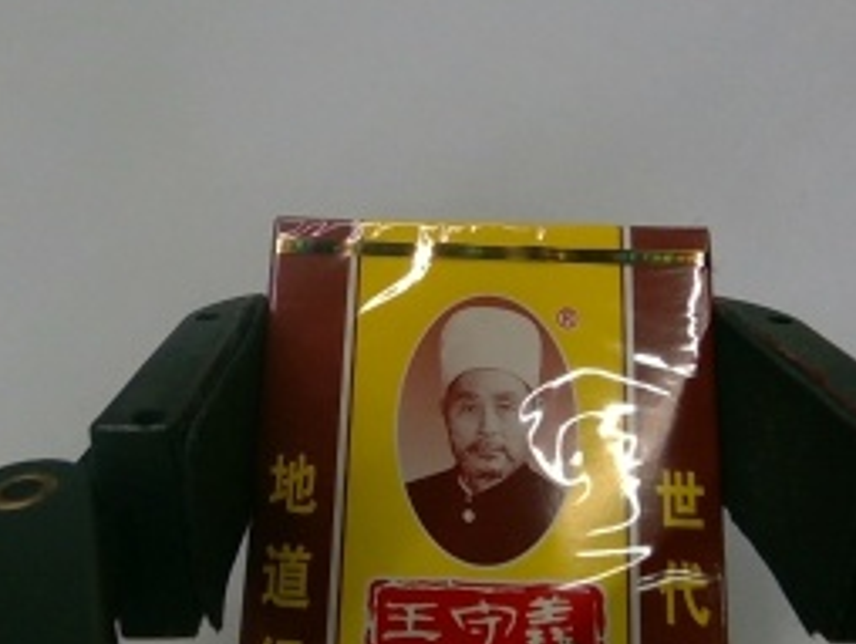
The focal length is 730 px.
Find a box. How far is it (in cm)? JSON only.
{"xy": [486, 534], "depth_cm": 8.0}
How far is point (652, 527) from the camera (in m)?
0.08
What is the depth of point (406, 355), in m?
0.09
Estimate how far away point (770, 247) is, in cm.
14.3
